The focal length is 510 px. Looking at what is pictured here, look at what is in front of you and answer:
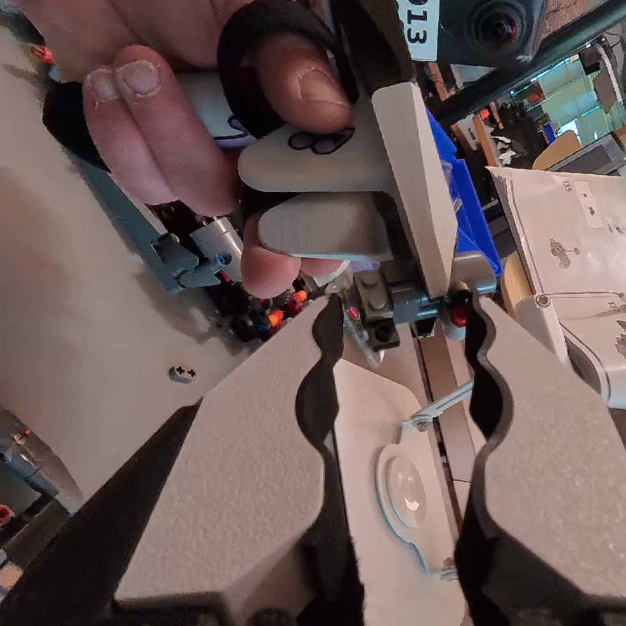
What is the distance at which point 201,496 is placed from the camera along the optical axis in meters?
0.077

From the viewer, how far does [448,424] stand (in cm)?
58.9

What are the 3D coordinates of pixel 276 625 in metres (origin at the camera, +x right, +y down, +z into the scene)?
(-0.004, 0.036, 0.058)

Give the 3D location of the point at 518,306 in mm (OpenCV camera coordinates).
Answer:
(162, -4, 375)

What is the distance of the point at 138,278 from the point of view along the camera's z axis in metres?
0.312

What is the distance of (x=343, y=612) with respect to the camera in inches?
12.30

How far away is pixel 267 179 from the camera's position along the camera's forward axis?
16.3cm

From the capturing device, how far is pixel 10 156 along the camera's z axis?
0.934 ft

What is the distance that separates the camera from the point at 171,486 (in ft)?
0.263

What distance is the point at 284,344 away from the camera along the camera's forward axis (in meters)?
0.111

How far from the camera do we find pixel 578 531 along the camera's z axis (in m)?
0.062

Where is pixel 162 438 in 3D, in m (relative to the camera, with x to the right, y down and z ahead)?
(-0.024, 0.021, 0.090)
